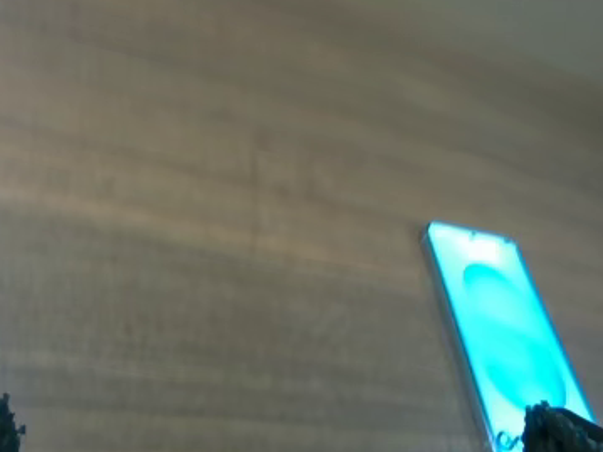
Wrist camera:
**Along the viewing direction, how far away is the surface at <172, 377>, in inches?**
8.1 in

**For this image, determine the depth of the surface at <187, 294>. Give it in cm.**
23.4 cm

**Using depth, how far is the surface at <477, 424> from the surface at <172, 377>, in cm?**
14.5 cm

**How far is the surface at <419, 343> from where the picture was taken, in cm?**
27.3 cm

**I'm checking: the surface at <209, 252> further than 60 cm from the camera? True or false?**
False

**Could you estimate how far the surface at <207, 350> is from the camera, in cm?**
22.1 cm

